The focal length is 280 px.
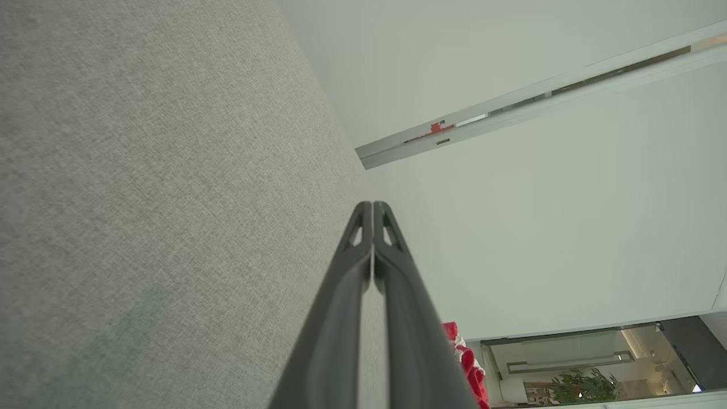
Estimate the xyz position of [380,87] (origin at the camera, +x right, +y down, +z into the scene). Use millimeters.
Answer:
(43, -262, 675)

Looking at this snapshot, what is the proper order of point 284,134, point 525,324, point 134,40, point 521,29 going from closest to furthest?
point 134,40, point 284,134, point 521,29, point 525,324

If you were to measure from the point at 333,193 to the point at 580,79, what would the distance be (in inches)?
25.12

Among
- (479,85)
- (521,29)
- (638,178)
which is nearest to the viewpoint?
(521,29)

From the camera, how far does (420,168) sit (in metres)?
0.785

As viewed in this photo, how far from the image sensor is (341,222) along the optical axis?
0.319m

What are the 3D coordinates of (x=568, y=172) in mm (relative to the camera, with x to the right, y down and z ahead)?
(542, -59, 722)

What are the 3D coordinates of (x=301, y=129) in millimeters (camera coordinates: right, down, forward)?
(-66, -70, 296)

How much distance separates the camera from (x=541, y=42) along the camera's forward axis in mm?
571

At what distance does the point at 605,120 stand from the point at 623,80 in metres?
0.092

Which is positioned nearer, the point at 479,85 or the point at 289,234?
the point at 289,234

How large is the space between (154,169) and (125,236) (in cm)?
3.9

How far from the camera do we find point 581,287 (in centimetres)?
94.8

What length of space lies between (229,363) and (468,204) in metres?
0.775

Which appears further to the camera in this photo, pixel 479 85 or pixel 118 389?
pixel 479 85

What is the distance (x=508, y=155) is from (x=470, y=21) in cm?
33.9

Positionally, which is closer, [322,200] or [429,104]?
[322,200]

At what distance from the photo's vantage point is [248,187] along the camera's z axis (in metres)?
0.206

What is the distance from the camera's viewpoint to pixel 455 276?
3.327 feet

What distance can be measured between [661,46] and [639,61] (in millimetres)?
45

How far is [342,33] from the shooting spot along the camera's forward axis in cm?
61.8

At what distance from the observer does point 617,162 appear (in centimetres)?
68.6

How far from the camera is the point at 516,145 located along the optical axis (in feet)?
2.309
